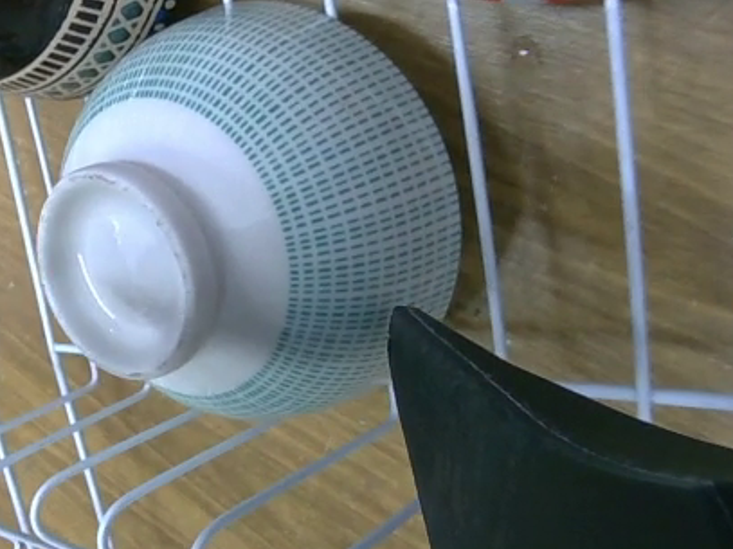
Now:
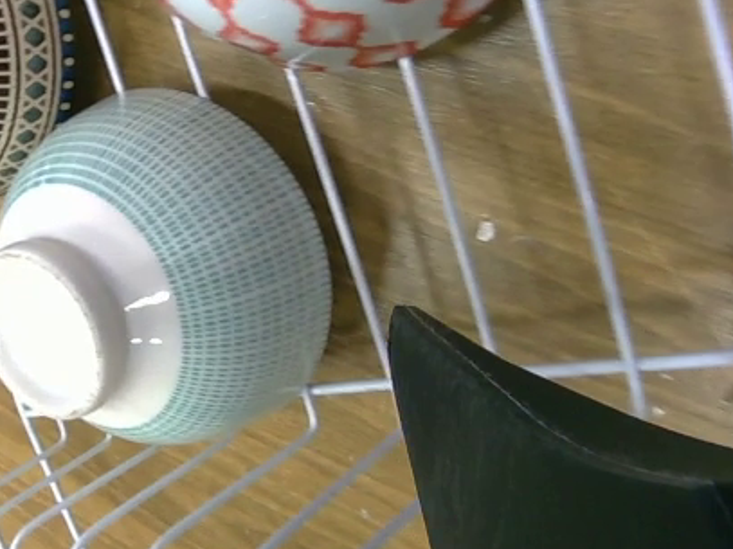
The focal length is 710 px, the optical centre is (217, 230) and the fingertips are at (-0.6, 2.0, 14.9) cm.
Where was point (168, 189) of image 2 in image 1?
[289, 116]
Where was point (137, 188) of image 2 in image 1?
[253, 110]
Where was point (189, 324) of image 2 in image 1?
[300, 278]
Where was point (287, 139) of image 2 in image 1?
[427, 77]
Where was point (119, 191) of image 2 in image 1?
[231, 113]
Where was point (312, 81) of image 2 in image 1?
[473, 14]
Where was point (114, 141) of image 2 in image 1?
[226, 53]
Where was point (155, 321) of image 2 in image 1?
[265, 275]
